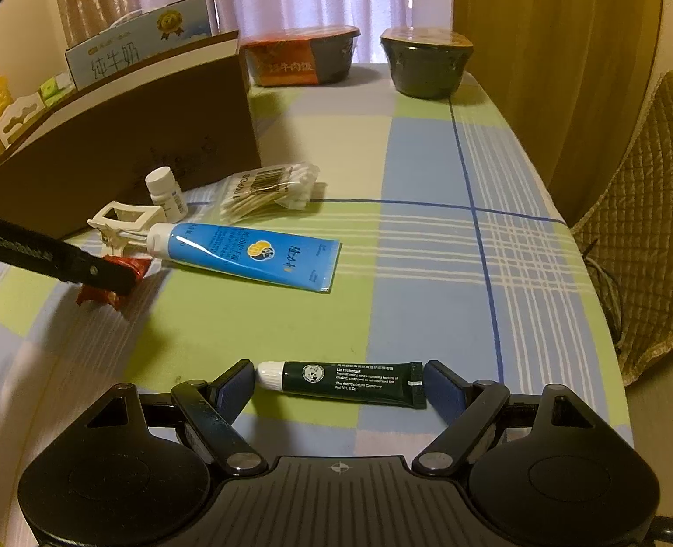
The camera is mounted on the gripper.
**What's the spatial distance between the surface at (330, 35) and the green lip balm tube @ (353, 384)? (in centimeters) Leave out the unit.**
45

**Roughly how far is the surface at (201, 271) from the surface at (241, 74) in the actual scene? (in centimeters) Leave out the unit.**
16

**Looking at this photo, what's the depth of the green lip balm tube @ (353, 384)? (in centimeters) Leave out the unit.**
14

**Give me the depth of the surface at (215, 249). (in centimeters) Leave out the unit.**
21

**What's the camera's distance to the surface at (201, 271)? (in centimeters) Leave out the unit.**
22

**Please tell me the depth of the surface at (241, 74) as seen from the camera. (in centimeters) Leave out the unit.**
22

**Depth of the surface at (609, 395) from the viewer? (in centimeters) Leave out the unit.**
13

